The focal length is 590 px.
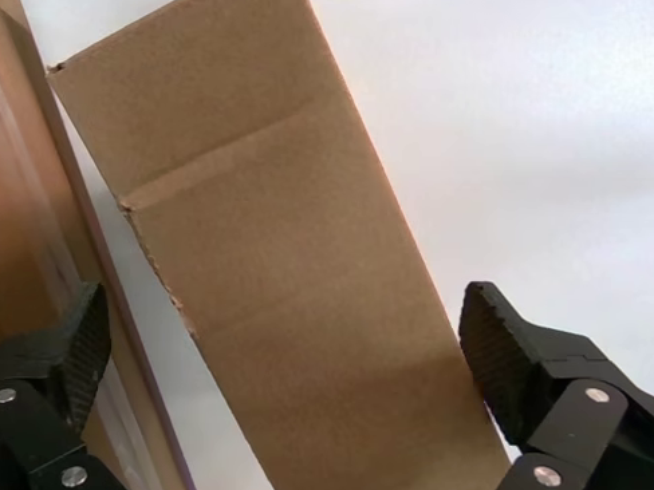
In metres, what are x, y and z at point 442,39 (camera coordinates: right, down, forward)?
(0.068, -0.125, 0.374)

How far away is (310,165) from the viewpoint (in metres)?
0.122

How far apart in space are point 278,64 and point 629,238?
0.392m

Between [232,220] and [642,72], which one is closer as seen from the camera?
[232,220]

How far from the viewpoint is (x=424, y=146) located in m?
0.387

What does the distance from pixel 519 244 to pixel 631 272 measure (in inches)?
3.60

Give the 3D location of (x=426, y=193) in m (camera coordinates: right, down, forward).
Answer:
(0.063, -0.033, 0.395)

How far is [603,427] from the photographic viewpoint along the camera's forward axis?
0.344ft

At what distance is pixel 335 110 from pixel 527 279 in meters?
0.341

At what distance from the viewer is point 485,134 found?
396mm

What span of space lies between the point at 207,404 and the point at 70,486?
31.7 cm

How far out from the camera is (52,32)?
1.028ft

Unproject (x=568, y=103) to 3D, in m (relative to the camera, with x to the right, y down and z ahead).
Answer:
(0.153, -0.090, 0.405)

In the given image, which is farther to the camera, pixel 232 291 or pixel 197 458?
pixel 197 458

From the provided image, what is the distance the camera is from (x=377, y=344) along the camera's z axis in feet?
0.440

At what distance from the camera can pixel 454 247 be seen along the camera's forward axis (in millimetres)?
409

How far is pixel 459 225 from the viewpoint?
40.6cm

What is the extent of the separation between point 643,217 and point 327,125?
0.385 meters

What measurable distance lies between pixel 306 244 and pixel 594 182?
35.1 cm

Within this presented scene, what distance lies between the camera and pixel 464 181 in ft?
1.312
